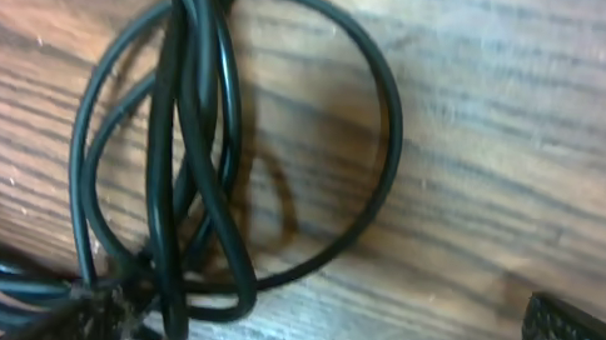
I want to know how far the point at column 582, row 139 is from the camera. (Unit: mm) approx. 98 millimetres
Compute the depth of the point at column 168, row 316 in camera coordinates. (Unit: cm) approx. 10.8 centimetres
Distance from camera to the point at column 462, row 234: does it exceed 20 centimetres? no
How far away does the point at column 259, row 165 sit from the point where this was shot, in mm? approx. 113 millimetres
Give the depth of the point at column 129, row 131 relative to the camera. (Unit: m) approx. 0.118 metres
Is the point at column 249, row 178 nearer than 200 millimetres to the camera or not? yes
